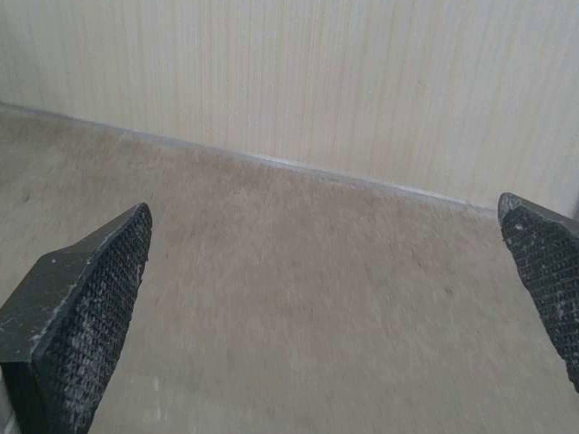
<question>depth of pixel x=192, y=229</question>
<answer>Roughly 61.6 cm.</answer>
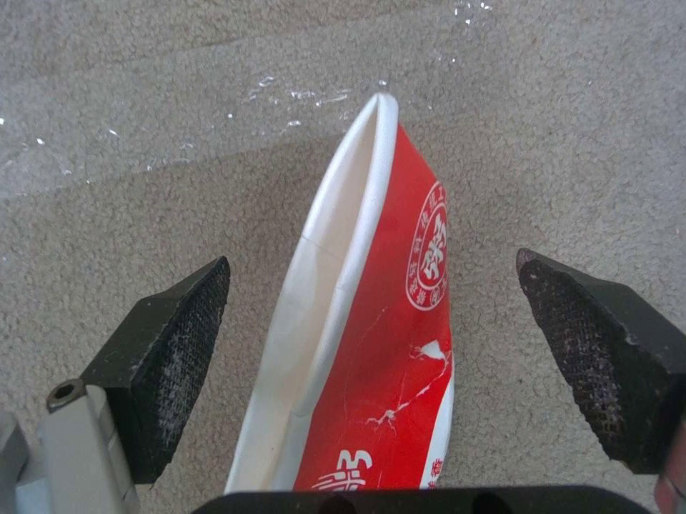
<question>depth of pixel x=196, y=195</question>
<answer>Roughly 19.0 cm.</answer>
